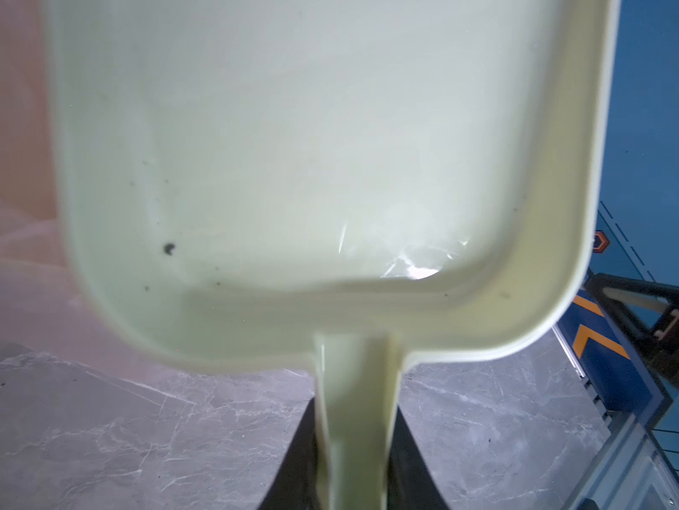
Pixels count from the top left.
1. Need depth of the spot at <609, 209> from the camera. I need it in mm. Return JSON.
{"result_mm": 493}
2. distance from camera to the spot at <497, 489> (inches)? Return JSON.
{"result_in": 16.4}
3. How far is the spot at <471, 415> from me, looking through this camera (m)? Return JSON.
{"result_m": 0.442}
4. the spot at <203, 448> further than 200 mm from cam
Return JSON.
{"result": true}
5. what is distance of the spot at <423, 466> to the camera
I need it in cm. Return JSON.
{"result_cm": 6.9}
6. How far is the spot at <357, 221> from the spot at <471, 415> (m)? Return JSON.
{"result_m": 0.483}
